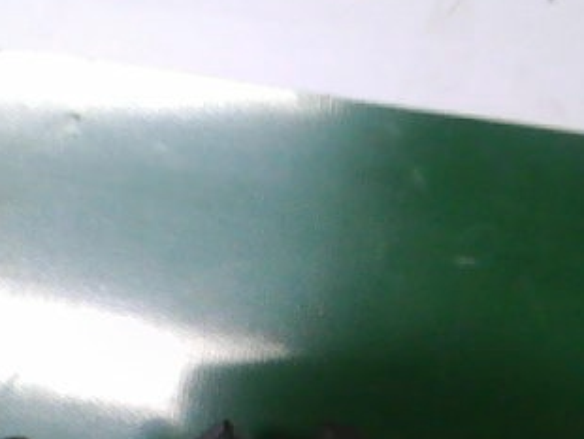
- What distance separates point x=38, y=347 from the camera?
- about 6.7 in
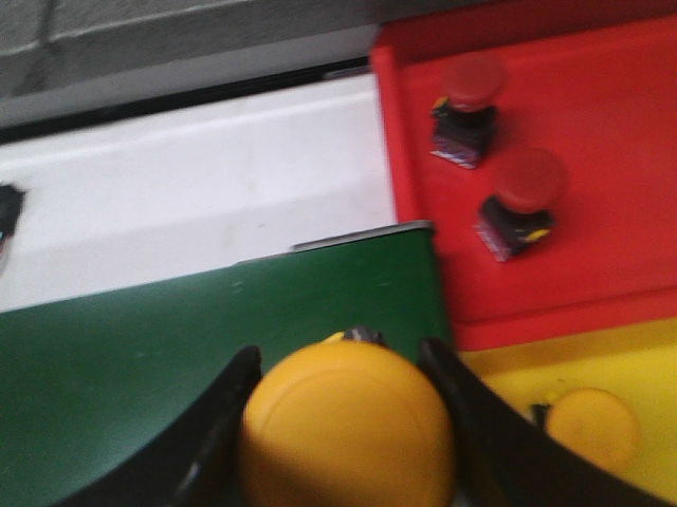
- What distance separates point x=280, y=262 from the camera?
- about 11.2 in
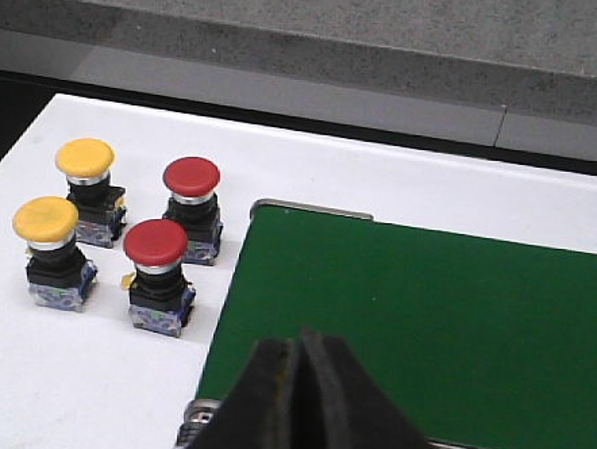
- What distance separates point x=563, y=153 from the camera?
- about 23.4 in
